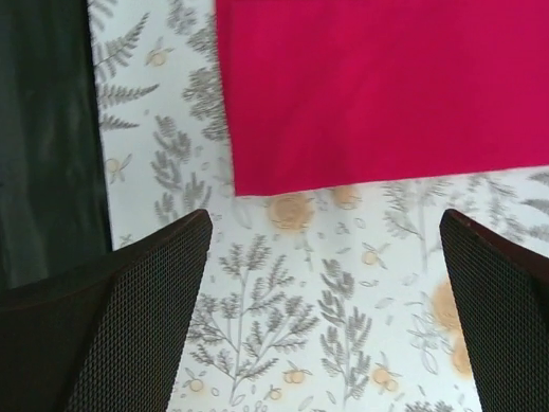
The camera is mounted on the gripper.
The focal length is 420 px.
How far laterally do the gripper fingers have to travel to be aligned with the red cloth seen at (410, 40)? right 5.3 cm
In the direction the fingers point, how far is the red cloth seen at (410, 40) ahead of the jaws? approx. 14.9 cm
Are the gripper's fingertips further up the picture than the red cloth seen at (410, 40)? no
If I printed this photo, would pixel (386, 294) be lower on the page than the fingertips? yes
